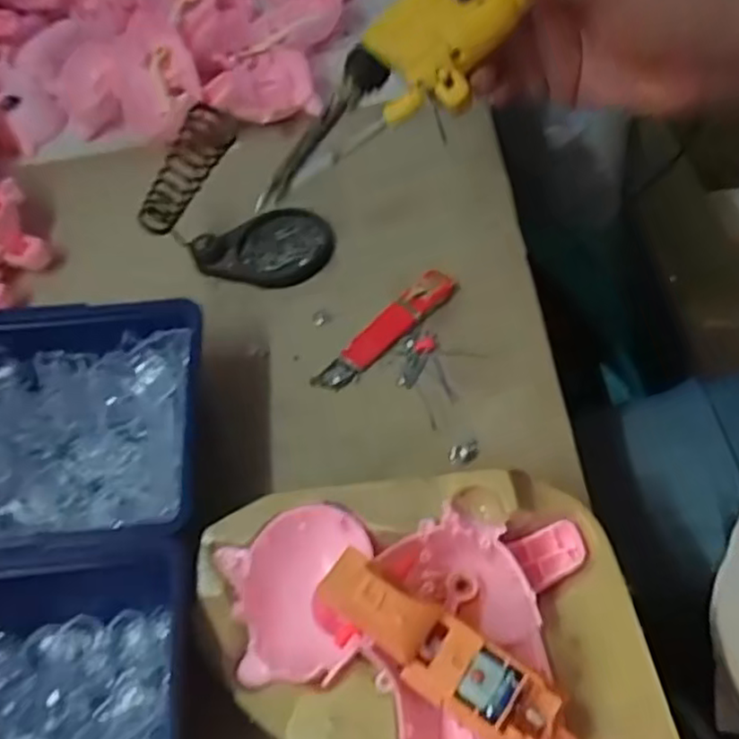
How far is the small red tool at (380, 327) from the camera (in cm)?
41.5
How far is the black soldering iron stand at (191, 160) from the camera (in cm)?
43.1
